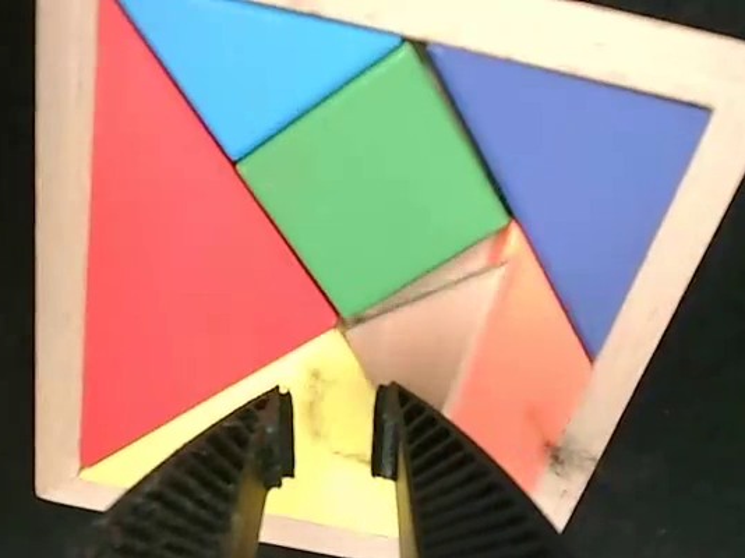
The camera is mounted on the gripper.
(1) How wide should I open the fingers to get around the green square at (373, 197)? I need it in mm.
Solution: I'd estimate 39 mm.
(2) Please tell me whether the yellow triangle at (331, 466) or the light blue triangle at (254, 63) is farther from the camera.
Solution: The yellow triangle is farther.
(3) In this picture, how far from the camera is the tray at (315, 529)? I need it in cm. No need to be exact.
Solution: Looks like 16 cm.
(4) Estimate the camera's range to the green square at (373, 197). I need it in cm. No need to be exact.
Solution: 12 cm, roughly.
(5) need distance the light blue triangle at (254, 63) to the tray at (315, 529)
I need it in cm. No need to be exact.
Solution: Just about 11 cm.
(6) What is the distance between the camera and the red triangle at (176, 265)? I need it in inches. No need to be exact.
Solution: I'd estimate 5 in.
